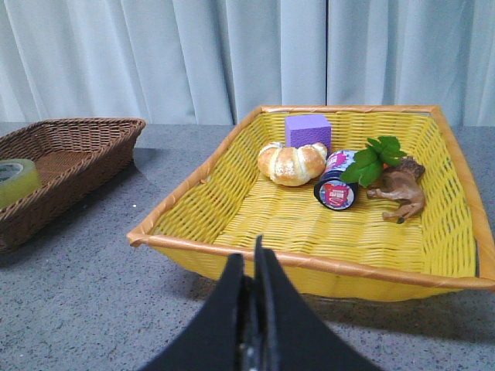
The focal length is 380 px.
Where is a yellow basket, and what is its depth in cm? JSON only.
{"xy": [348, 253], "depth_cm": 39.0}
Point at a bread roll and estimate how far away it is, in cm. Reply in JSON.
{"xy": [291, 166], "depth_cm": 49.4}
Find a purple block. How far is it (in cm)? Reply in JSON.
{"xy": [306, 129], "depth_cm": 53.2}
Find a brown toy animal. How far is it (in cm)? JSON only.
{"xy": [399, 178], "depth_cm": 45.4}
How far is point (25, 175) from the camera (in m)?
0.507
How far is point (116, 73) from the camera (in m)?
0.850
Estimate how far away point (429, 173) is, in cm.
46.7
